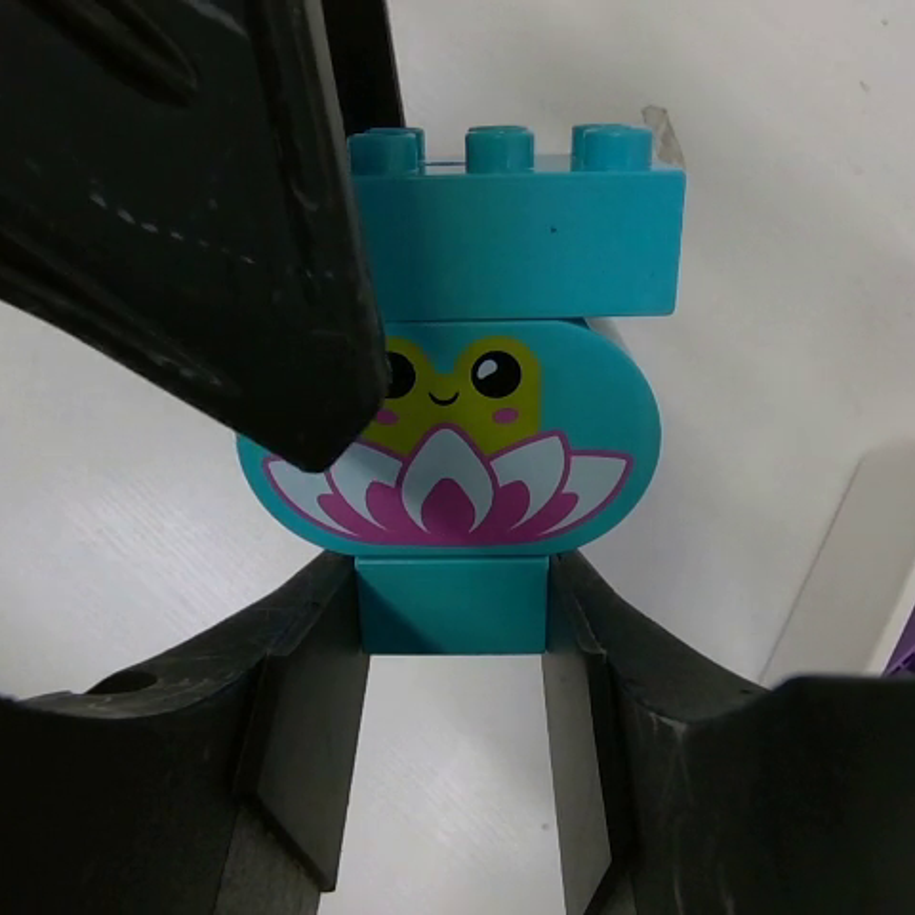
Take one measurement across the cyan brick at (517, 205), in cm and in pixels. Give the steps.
Actual size ~ 2.4 cm
Endpoints: (516, 128), (520, 316)
Size in the image = sqrt((520 - 516)**2 + (316 - 128)**2) = 188 px
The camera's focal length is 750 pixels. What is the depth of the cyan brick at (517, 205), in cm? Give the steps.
Distance = focal length * actual size / size in the image = 750 * 2.4 / 188 = 9.6 cm
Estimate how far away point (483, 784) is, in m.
0.317
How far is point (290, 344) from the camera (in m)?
0.070
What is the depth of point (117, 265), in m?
0.064
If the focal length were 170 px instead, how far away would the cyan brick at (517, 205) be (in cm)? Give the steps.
Distance = focal length * actual size / size in the image = 170 * 2.4 / 188 = 2.2 cm
